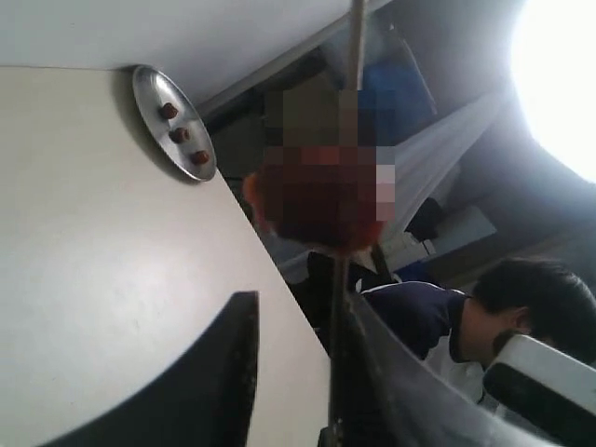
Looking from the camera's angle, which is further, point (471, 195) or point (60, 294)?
point (471, 195)

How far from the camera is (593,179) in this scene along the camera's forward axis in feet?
5.20

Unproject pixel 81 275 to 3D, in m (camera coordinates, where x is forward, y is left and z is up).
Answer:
(0.422, 0.197, -0.067)

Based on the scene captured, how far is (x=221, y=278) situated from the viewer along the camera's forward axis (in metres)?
0.65

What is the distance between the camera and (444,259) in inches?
139.10

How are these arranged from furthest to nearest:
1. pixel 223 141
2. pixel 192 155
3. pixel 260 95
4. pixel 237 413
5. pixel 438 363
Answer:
pixel 223 141
pixel 260 95
pixel 438 363
pixel 192 155
pixel 237 413

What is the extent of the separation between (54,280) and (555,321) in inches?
28.44

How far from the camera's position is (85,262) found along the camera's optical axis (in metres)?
0.43

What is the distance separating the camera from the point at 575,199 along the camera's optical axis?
3.31 m

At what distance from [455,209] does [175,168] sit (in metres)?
3.11

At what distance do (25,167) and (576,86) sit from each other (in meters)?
1.50

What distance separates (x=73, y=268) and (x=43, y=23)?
0.778ft

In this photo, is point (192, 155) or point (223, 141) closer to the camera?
point (192, 155)

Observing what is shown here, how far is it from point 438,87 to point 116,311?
10.545 feet

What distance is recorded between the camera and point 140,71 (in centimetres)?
69.6

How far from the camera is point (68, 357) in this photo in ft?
1.22

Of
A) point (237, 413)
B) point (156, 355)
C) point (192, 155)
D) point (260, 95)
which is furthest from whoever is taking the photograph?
point (260, 95)

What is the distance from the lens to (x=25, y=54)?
0.48 meters

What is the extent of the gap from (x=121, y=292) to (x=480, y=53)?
3.27 m

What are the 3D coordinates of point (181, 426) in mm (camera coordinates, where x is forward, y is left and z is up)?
(62, 15, -30)

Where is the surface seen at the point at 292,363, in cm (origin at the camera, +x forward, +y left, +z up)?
(72.9, 0.6, -25.6)

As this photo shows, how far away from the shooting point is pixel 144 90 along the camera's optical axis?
0.70 meters
